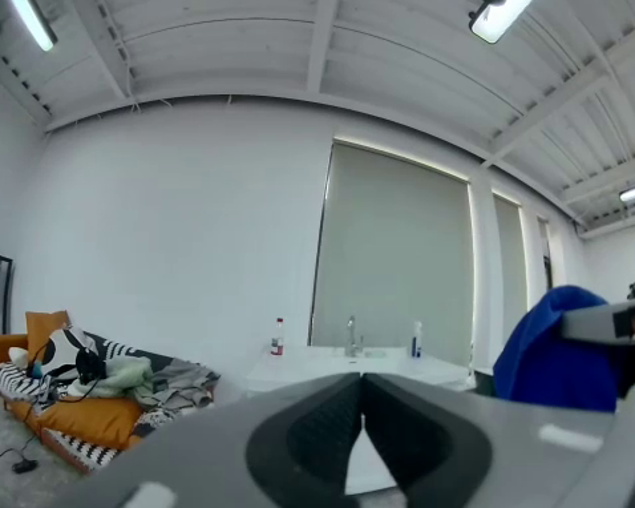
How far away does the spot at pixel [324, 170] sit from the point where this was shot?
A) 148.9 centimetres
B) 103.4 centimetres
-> A
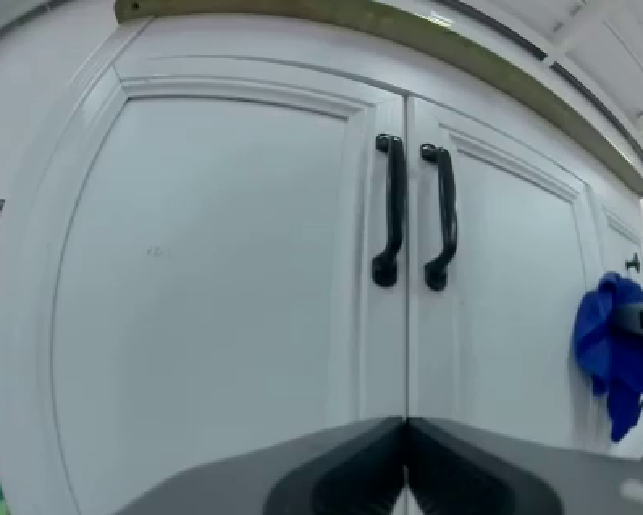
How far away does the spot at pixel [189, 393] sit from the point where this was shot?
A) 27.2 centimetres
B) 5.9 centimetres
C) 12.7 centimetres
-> C
